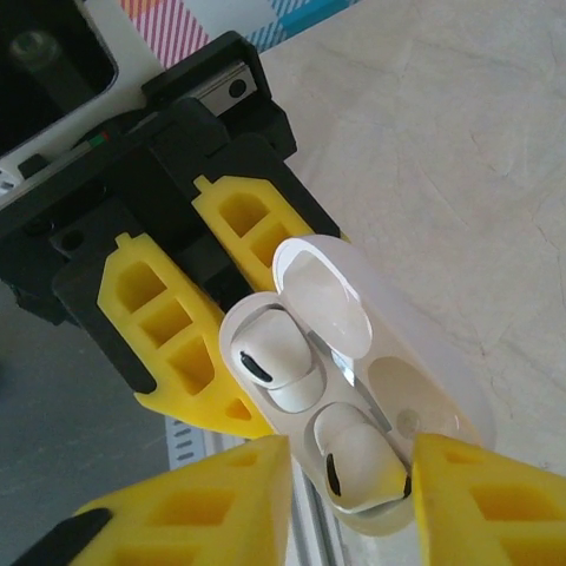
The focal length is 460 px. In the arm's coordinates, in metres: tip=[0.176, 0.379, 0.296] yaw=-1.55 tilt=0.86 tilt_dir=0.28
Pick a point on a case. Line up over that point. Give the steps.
Case: pixel (438, 407)
Spot straight below the gripper: (350, 459)
Offset right in the picture: about 0.018 m
Offset up in the picture: about 0.009 m
Picture right, in the arm's axes = (cos(yaw), sin(yaw)) = (cos(-1.55), sin(-1.55)) = (0.021, -1.000)
Picture up, in the arm's axes = (-sin(yaw), cos(yaw)) = (1.000, 0.021)
Move = offset right * picture right + offset up * picture up = 0.018 * (0.021, -1.000) + 0.009 * (1.000, 0.021) = (0.009, -0.018) m
New position = tip + move = (0.176, 0.379) + (0.009, -0.018) = (0.185, 0.361) m
Distance to move = sqrt(0.009^2 + (-0.018)^2) = 0.02012 m
Lined up already (within 0.02 m)? 0.02012 >= 0.02, so no
